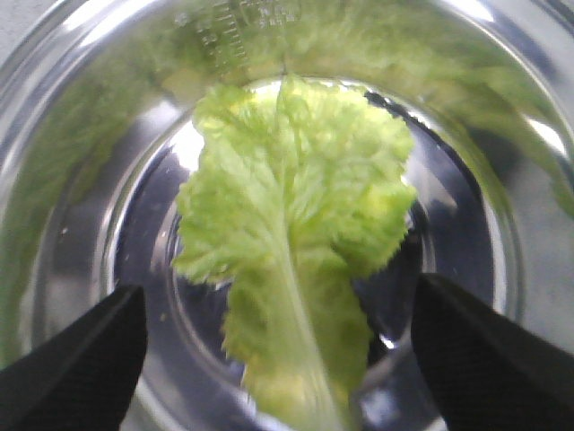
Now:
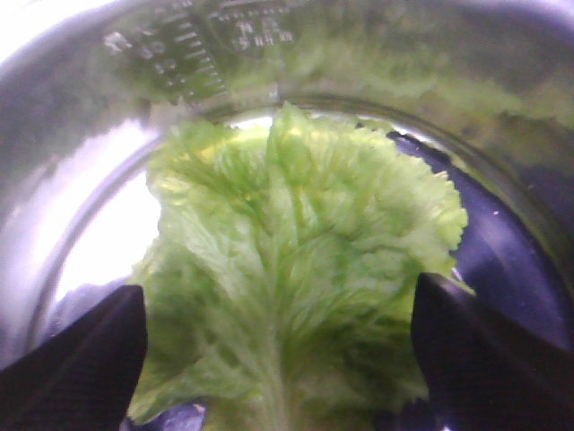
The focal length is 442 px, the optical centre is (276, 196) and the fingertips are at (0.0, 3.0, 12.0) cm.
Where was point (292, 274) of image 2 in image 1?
[294, 182]
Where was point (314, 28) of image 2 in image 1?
[310, 14]
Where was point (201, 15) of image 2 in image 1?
[236, 2]
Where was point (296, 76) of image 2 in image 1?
[297, 53]
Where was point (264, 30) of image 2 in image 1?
[275, 13]
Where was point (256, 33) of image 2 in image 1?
[271, 16]
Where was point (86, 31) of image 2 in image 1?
[163, 10]
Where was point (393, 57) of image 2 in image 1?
[371, 41]
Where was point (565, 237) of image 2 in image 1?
[487, 162]
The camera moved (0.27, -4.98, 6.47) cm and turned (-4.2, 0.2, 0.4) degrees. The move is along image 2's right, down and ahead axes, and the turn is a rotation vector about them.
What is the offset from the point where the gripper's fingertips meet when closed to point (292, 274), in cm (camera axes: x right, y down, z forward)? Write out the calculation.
Same point in image 1: (294, 182)
Lens distortion: small
With the camera's turn undone = (294, 182) rotated by (4.2, -0.2, -0.4) degrees = (292, 149)
Disparity in y = 149 − 274 = -125 px
Pixels from centre = 149 − 196 = -47 px
Depth = (focal length × move down − pixels from centre × move ahead) / disparity = (442 × (-4.98) − (-47) × 6.47) / (-125) = (-2201.16 − (-304.09)) / (-125) = -1897.07 / (-125) = 15.2 cm
Right of the camera = (x − centre x) × depth / focal length = (292 − 276) × 15.2 / 442 = 0.6 cm
Down from the camera = (y − centre y) × depth / focal length = (274 − 196) × 15.2 / 442 = 2.7 cm
Offset = (right, down, depth) − fingertips = (0.6, 2.7, 15.2) − (0.0, 3.0, 12.0) = (0.6, -0.3, 3.2) cm
Would the fingertips close on that exact spot? no
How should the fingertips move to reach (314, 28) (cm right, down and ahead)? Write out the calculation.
Same point in image 1: (310, 14)
Lens distortion: small
With the camera's turn undone = (310, 14) rotated by (4.2, -0.2, -0.4) degrees = (308, -25)
Disparity in y = -25 − 28 = -53 px
Pixels from centre = -25 − 196 = -221 px
Depth = (focal length × move down − pixels from centre × move ahead) / disparity = (442 × (-4.98) − (-221) × 6.47) / (-53) = (-2201.16 − (-1429.87)) / (-53) = -771.29 / (-53) = 14.6 cm
Right of the camera = (x − centre x) × depth / focal length = (314 − 276) × 14.6 / 442 = 1.3 cm
Down from the camera = (y − centre y) × depth / focal length = (28 − 196) × 14.6 / 442 = -5.5 cm
Offset = (right, down, depth) − fingertips = (1.3, -5.5, 14.6) − (0.0, 3.0, 12.0) = (1.3, -8.5, 2.6) cm
Would the fingertips close on that exact spot? no
